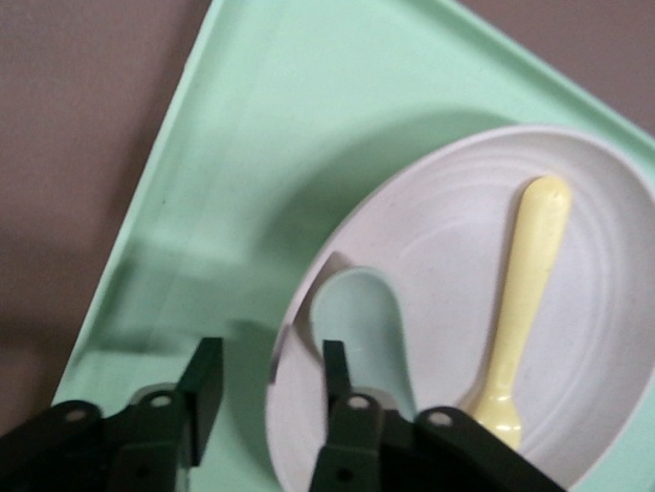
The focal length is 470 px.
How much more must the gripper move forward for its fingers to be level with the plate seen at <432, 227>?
2.1 centimeters.
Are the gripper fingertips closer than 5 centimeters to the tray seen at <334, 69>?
No.
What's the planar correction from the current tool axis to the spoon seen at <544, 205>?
Right by 10.7 centimeters / up by 6.1 centimeters.
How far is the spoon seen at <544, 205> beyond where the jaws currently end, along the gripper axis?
2.6 centimeters.
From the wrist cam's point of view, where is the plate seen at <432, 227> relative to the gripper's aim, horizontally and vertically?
Right by 6.1 centimeters / up by 5.3 centimeters.
